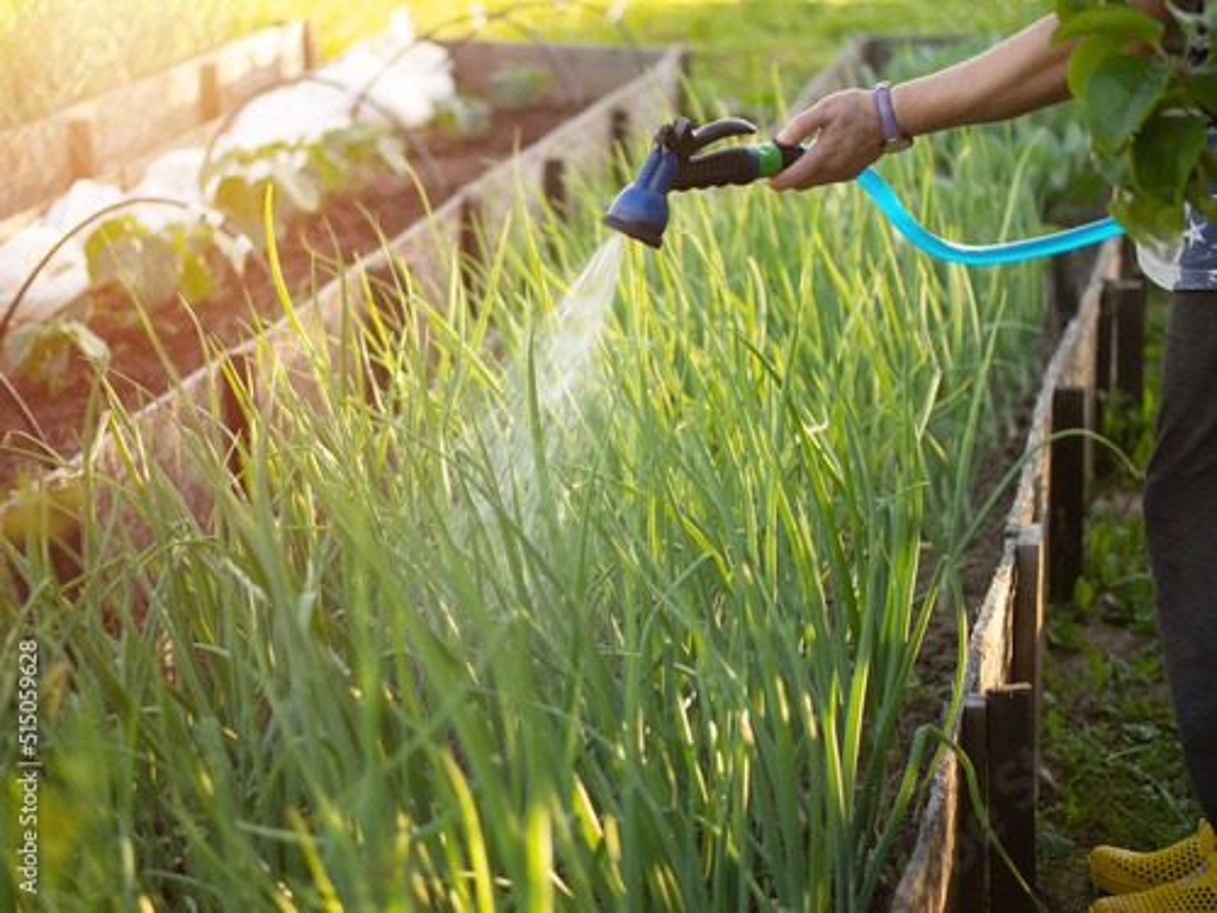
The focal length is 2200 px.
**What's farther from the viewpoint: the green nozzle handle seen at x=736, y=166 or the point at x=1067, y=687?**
The point at x=1067, y=687, by depth.

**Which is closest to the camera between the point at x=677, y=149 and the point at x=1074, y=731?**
Should be the point at x=677, y=149.

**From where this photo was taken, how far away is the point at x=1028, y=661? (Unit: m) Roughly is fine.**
Maybe 2.4 m.

